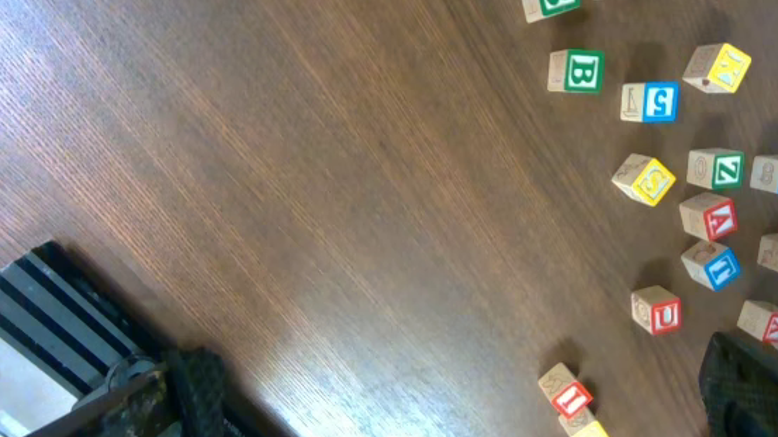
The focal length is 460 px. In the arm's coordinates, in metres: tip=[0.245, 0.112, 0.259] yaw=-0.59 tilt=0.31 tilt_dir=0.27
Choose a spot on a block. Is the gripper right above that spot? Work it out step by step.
Block: at (721, 62)
Where the gripper would land: (376, 175)
Gap right in the picture ≈ 0.270 m
Gap up in the picture ≈ 0.089 m
Picture right, in the arm's axes = (cos(yaw), sin(yaw)) = (cos(-0.59), sin(-0.59)) = (0.831, -0.556)
Picture up, in the arm's axes = (-sin(yaw), cos(yaw)) = (0.556, 0.831)
Move = gap right · picture right + gap up · picture up = 0.270 · (0.831, -0.556) + 0.089 · (0.556, 0.831) = (0.274, -0.076) m
New position = tip + move = (0.245, 0.112) + (0.274, -0.076) = (0.519, 0.036) m
Length of the move = √(0.274² + (-0.076)²) = 0.284 m
Lined up (within 0.02 m)? 0.284 ≥ 0.02, so no
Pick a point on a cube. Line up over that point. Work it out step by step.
Cube: at (642, 179)
Where the gripper would land: (376, 175)
Gap right in the picture ≈ 0.212 m
Gap up in the picture ≈ -0.004 m
Picture right, in the arm's axes = (cos(yaw), sin(yaw)) = (cos(-0.59), sin(-0.59)) = (0.831, -0.556)
Picture up, in the arm's axes = (-sin(yaw), cos(yaw)) = (0.556, 0.831)
Move = gap right · picture right + gap up · picture up = 0.212 · (0.831, -0.556) + (-0.004) · (0.556, 0.831) = (0.174, -0.121) m
New position = tip + move = (0.245, 0.112) + (0.174, -0.121) = (0.419, -0.009) m
Length of the move = √(0.174² + (-0.121)²) = 0.212 m
Lined up before the move (within 0.02 m)? 0.212 ≥ 0.02, so no
